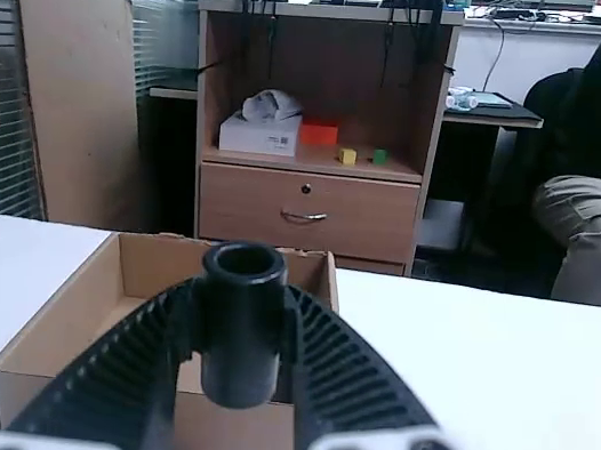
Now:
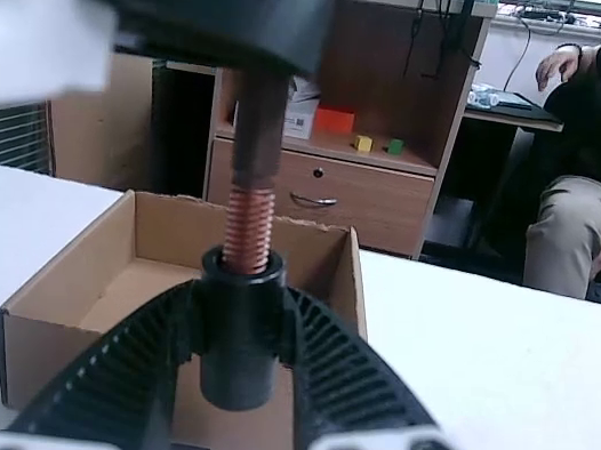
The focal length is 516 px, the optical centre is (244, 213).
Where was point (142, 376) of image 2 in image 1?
on the gripper
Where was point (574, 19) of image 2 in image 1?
[545, 16]
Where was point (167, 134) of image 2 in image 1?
[156, 161]
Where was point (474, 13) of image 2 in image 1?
[443, 21]
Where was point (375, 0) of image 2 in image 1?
[345, 16]
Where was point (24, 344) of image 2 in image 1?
[16, 397]
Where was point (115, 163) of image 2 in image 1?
[108, 199]
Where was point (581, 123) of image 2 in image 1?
[562, 118]
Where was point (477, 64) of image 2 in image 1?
[450, 70]
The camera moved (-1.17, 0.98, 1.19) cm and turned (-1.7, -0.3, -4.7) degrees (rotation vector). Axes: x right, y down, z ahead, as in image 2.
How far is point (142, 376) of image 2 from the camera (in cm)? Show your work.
Match in image 1: it moves with the camera, so can't triangulate
Depth: about 9.5 cm
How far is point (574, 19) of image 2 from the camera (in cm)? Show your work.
Match in image 1: (545, 16)
Lens distortion: small
Without the rotation = (545, 16) rotated by (1.7, 0.3, 4.7) degrees = (568, 24)
Disparity in x = 568 - 574 = -6 px, too small to triangulate
Depth: about 155.8 cm
